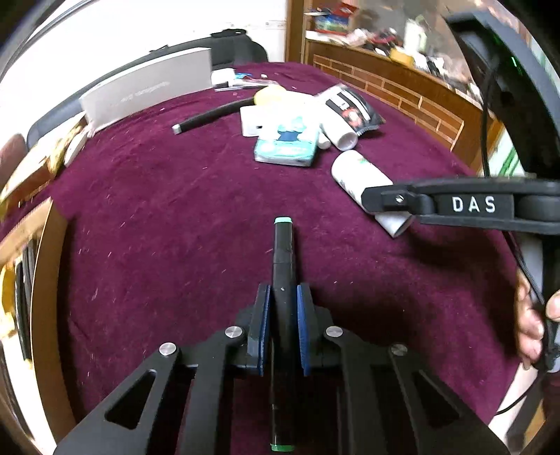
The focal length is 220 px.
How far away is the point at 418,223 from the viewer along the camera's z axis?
169mm

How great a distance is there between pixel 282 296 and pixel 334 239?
0.07m

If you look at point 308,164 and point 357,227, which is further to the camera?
point 308,164

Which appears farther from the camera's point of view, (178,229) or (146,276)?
(178,229)

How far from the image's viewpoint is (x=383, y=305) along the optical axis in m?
0.13

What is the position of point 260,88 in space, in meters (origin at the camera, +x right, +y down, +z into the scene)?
(-0.042, -0.297, 0.356)

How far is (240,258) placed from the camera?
0.14 metres

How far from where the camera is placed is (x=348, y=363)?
2.36 inches

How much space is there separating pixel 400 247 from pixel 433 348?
85 mm

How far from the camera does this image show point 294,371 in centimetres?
9.0

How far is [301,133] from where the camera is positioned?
0.639ft

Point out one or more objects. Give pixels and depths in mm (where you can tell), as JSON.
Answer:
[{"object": "marker", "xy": [284, 259], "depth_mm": 130}, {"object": "wooden tray", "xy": [49, 279]}]

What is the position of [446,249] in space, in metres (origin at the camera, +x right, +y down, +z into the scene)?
(0.151, 0.012, 0.154)

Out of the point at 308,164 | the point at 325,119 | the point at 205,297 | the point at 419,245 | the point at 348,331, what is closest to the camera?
the point at 348,331

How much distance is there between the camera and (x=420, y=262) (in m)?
0.15

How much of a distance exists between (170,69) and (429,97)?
901 millimetres

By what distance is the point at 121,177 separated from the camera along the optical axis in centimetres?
19.6

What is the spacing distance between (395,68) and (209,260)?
1032mm
